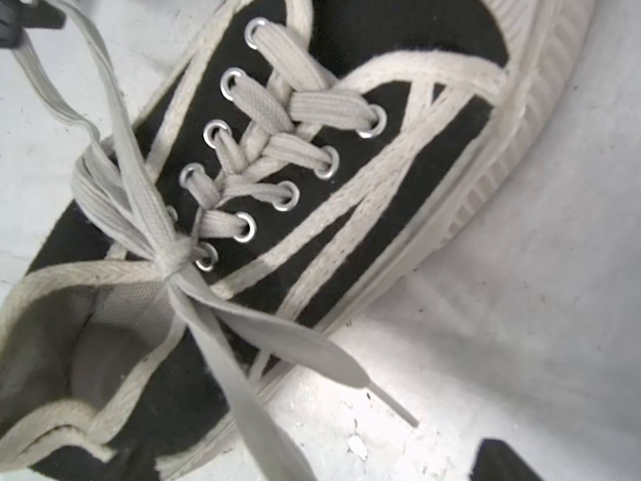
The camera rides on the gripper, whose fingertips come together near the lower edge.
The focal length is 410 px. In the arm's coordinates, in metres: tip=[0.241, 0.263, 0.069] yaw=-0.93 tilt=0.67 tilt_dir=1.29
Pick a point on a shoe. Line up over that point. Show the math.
Shoe: at (357, 98)
Going straight down, the gripper lands at: (384, 392)
Gap right in the image: about 0.006 m (measured parallel to the ground, though from here the point appears left of the landing spot)
Gap up in the image: about 0.083 m
Image right, in the arm's axes = (cos(yaw), sin(yaw)) = (cos(-0.93), sin(-0.93)) = (0.598, -0.802)
Image up, in the arm's axes = (-sin(yaw), cos(yaw)) = (0.802, 0.598)
Move = gap right * image right + gap up * image up = 0.006 * (0.598, -0.802) + 0.083 * (0.802, 0.598) = (0.070, 0.045) m
Goal = tip + move = (0.241, 0.263) + (0.070, 0.045) = (0.311, 0.308) m
Length of the move = sqrt(0.070^2 + 0.045^2) = 0.083 m
Lined up before the move (within 0.02 m)? 0.083 >= 0.02, so no
